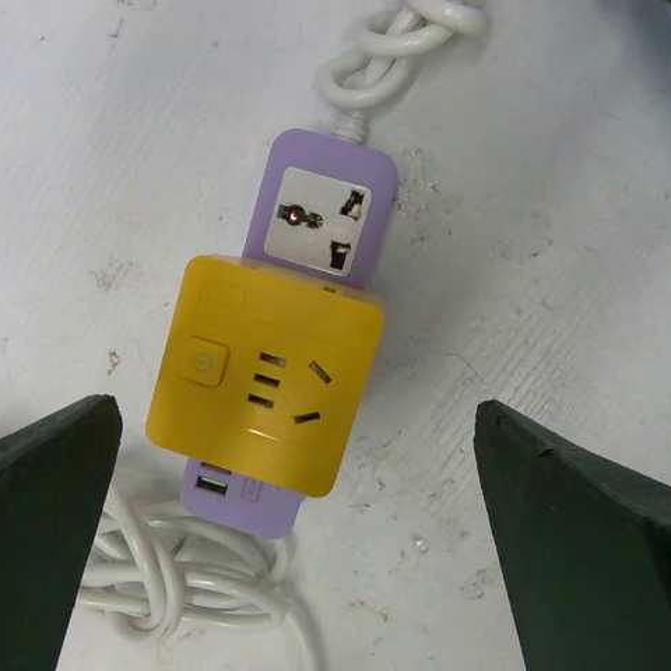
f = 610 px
Please provide the camera-relative position of the yellow cube socket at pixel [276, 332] as an (x, y, z) triple in centimeters, using the convention x right, y down, z forward. Answer: (-1.1, -0.3, 17.2)
With axes x right, y down, z forward, give the vector in centimeters that goes from the camera to the purple power strip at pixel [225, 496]. Answer: (-3.6, 6.3, 24.6)
